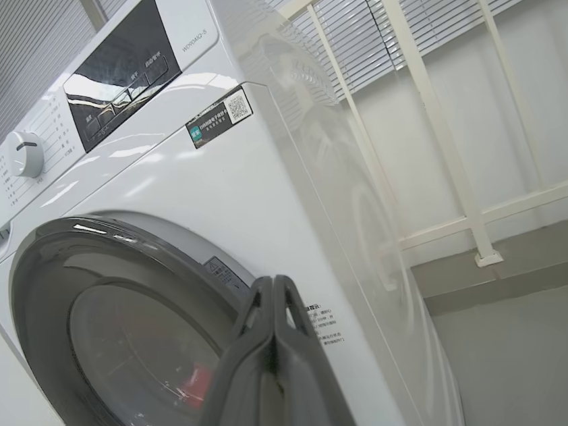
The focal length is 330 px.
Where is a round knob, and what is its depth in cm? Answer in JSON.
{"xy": [26, 152], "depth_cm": 36.0}
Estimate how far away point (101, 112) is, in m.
0.322
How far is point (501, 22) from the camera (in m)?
0.875
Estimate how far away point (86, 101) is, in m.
0.328
